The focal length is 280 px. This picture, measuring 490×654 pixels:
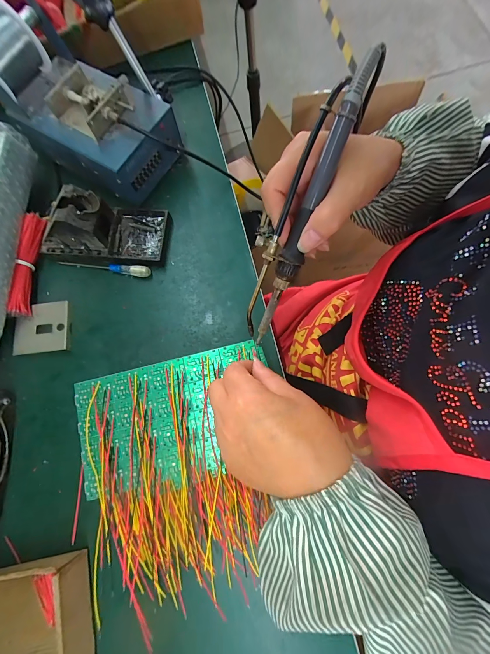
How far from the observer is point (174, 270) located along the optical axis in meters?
0.366

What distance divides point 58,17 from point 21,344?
544 millimetres

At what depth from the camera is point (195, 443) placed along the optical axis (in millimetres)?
243

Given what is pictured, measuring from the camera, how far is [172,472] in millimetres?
239

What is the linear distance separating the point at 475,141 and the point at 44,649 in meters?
0.610

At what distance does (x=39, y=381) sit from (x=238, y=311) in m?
0.254

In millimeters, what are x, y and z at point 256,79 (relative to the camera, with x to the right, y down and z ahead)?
(39, -885, 1028)

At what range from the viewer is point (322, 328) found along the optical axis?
372mm

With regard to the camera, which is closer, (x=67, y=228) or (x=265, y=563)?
(x=265, y=563)

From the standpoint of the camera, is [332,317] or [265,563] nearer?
[265,563]

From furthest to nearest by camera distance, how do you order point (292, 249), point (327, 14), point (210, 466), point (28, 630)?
point (327, 14) → point (28, 630) → point (210, 466) → point (292, 249)

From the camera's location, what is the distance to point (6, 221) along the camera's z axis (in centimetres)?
33.3

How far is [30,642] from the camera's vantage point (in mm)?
264

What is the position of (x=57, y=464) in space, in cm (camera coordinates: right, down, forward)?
(-21.1, 15.6, 30.7)

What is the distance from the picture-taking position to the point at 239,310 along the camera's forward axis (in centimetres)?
34.7

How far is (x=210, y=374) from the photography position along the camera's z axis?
10.19 inches

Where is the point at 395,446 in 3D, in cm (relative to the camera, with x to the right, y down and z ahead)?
(10.5, 8.5, 19.2)

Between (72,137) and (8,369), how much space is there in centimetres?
29.1

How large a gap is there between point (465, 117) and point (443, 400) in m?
0.228

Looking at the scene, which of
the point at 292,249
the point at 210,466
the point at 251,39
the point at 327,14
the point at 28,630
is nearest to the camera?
the point at 292,249

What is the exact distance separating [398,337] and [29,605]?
44.2cm

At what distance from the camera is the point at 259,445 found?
0.172m

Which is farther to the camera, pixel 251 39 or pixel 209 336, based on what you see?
pixel 251 39
